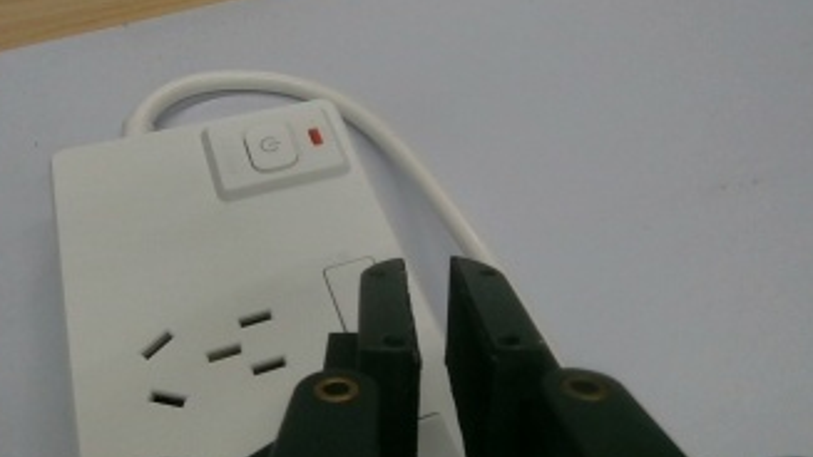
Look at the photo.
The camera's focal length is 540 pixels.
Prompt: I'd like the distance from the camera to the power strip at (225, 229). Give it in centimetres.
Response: 14.5

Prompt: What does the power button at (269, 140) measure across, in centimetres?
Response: 1.2

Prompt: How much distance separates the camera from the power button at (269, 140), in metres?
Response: 0.159

